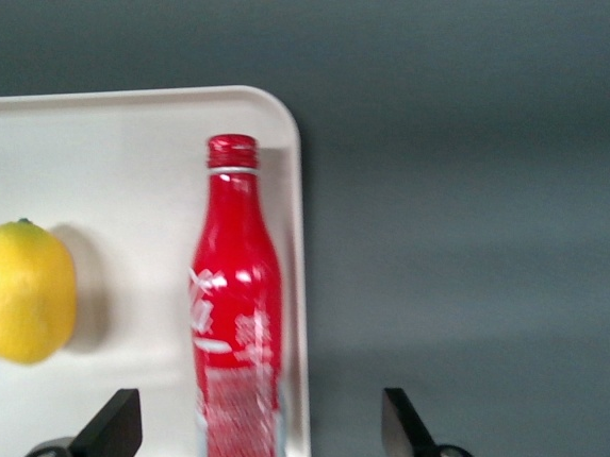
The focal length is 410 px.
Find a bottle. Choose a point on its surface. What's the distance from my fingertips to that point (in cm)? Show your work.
Where the fingertips would meet: at (257, 396), depth ≈ 15.5 cm
Bottle: at (233, 284), depth ≈ 21.6 cm
Ahead = object depth - fingertip depth = 21.6 - 15.5 = 6.1 cm
Right of the fingertips ≈ -1.6 cm
Down from the fingertips ≈ -3.8 cm
Straight-line distance = √(ahead² + right² + down²) = √(6.1² + (-1.6)² + (-3.8)²) = 7.4 cm
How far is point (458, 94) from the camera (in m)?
0.255
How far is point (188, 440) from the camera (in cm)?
27.0
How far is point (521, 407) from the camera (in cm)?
26.7
